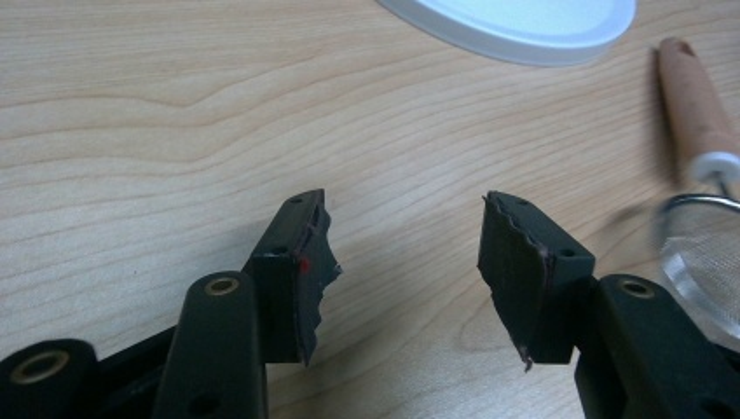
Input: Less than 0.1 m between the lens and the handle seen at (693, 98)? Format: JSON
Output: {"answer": false}
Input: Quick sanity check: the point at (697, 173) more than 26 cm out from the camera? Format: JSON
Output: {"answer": false}
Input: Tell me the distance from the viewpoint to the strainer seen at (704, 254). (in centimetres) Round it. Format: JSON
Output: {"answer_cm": 16}
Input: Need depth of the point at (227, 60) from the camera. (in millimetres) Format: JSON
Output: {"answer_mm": 156}
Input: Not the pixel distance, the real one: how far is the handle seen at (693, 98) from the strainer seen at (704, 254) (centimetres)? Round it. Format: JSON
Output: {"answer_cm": 9}
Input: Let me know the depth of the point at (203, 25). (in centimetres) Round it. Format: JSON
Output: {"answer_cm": 16}
